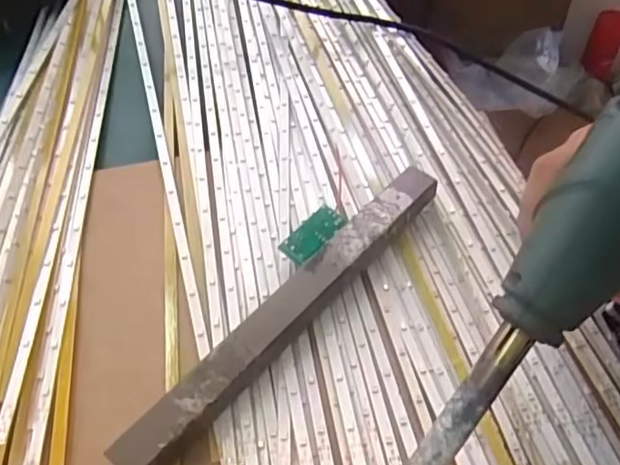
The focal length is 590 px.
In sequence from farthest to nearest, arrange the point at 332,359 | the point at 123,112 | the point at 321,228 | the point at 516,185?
1. the point at 123,112
2. the point at 516,185
3. the point at 321,228
4. the point at 332,359

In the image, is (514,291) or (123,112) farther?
(123,112)

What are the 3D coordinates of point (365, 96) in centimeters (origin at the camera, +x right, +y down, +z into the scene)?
(3.9, -9.3, 41.3)

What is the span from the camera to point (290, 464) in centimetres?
25.7

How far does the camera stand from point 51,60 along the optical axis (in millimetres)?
436

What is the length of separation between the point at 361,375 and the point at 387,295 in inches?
1.88

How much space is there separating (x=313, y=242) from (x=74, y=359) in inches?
5.29

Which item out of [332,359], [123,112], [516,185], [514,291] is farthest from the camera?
[123,112]

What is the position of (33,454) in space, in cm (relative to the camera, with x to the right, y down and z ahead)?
(-12.3, 9.9, 26.4)

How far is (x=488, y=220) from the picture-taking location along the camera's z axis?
0.34 m

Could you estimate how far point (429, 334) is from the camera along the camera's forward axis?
0.30 meters

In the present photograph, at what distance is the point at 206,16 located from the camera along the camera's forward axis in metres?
0.48

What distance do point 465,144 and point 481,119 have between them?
0.03 meters

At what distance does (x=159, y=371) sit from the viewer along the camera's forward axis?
289mm

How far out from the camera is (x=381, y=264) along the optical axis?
32.4 cm

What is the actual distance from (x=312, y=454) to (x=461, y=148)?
0.22 m

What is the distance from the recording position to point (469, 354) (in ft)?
0.97

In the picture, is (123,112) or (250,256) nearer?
(250,256)

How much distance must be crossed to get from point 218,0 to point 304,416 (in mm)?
338

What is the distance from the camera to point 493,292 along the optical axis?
0.32 meters

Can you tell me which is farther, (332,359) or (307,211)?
(307,211)

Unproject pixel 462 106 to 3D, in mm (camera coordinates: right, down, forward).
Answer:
(104, -85, 402)

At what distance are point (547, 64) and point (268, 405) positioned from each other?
3.057 feet
